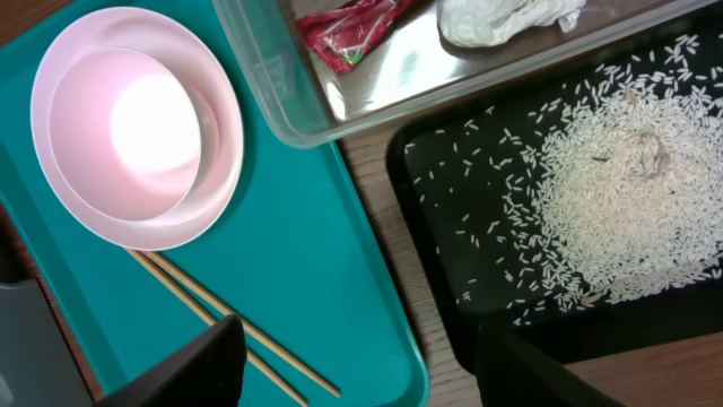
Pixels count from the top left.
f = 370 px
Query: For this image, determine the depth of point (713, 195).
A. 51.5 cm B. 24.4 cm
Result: B
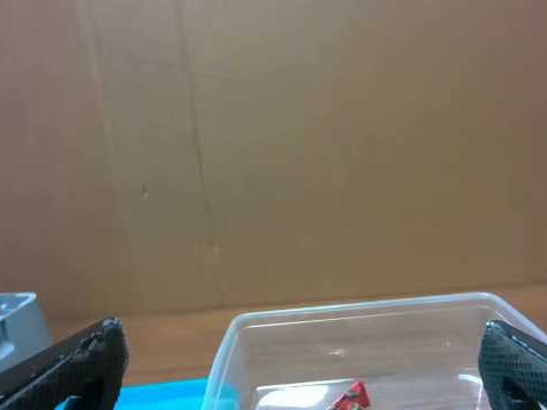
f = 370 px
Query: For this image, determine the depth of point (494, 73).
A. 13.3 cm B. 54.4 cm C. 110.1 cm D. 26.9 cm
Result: B
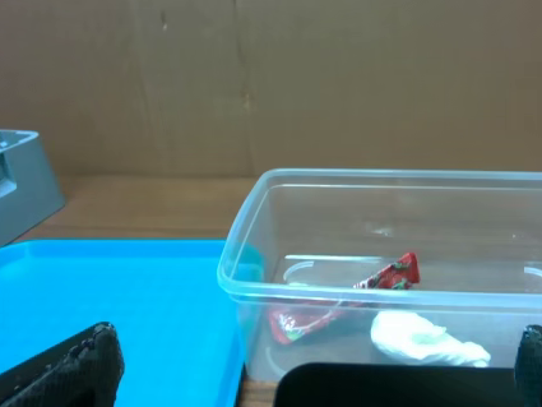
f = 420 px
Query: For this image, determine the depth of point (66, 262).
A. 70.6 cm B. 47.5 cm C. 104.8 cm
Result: B
